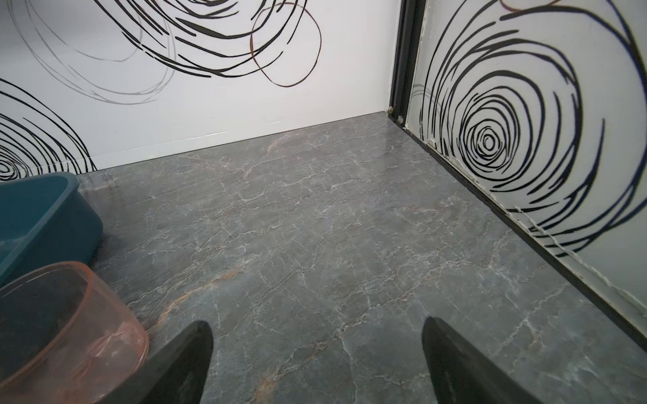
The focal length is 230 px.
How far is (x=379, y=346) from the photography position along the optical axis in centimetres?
16.8

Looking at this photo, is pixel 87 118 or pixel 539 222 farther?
pixel 87 118

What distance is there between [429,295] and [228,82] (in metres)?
0.43

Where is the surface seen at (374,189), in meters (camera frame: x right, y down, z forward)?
(0.075, -0.014, 0.293)

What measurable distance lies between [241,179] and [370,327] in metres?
0.25

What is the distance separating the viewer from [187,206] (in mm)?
305

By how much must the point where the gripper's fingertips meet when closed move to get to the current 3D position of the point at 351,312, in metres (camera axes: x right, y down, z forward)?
(0.030, 0.036, 0.093)

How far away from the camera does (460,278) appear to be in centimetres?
19.8

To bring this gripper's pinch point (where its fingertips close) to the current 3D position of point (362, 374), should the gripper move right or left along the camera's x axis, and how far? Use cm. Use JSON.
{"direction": "right", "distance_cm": 3.3}

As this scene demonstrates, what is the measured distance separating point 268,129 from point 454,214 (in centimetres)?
36.8

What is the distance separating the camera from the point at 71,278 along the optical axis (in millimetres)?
155

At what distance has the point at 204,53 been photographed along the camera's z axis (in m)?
0.38

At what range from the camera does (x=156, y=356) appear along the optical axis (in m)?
0.07

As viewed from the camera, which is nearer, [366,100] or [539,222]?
[539,222]

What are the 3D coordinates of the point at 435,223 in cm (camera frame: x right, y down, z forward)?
(12.9, 2.3, 24.4)

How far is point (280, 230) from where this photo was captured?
0.26 meters

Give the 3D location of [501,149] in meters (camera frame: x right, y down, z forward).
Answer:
(0.239, -0.062, 0.290)

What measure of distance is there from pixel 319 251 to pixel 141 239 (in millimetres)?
216

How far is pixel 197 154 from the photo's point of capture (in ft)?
1.34

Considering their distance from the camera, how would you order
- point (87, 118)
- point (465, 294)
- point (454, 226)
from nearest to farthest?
point (465, 294)
point (454, 226)
point (87, 118)

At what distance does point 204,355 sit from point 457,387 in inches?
3.60

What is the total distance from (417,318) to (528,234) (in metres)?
0.21

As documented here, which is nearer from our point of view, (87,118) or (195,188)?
(195,188)

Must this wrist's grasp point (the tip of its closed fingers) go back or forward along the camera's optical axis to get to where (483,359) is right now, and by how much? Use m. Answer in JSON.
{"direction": "back", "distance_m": 0.026}

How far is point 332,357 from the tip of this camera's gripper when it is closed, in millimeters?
93

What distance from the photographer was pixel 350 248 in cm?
23.2

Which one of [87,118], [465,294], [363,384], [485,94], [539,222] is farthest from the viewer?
[87,118]
